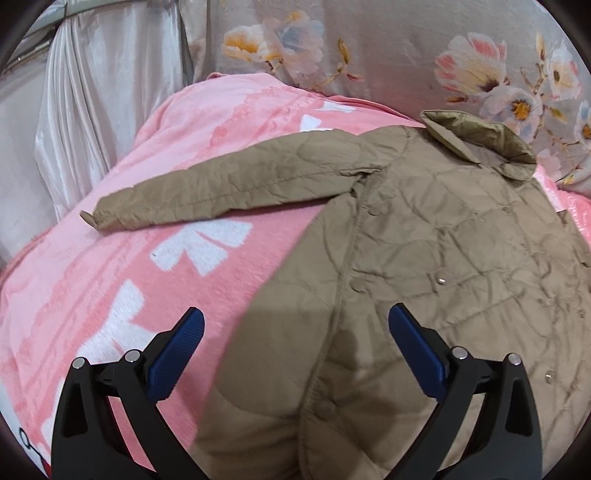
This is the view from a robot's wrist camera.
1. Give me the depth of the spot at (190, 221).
0.262 m
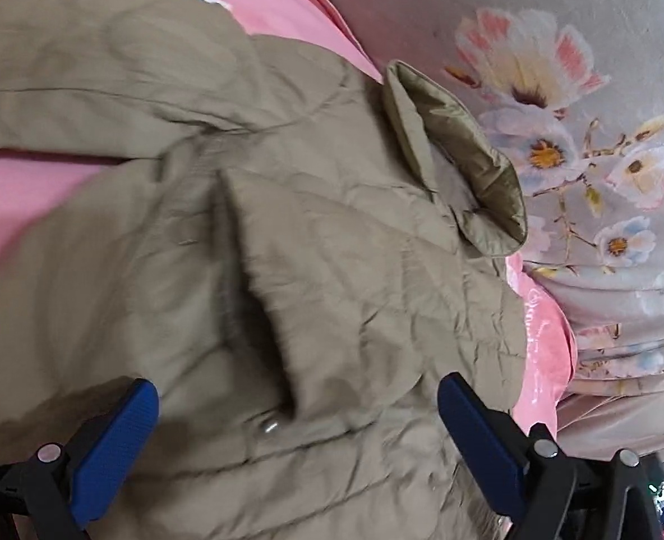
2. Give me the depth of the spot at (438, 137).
0.376 m
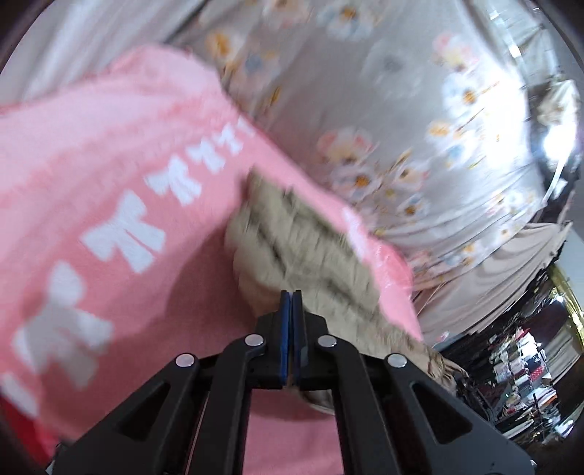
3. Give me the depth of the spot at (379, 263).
1.038 m
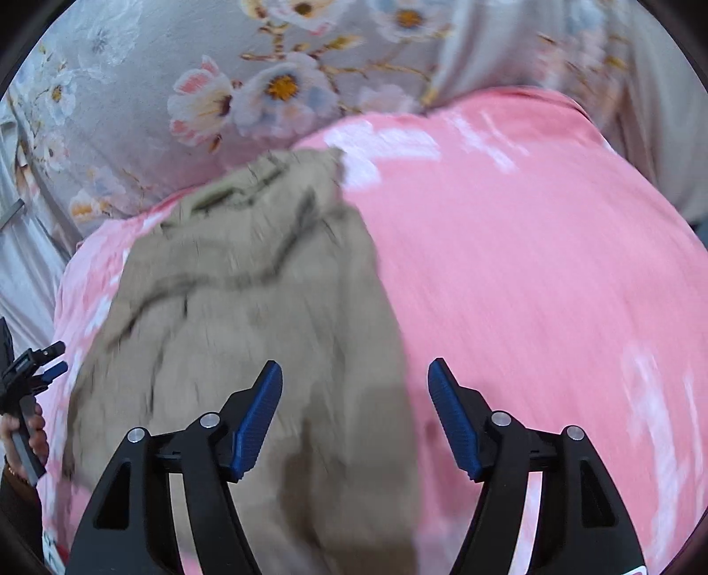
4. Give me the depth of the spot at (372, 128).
0.501 m
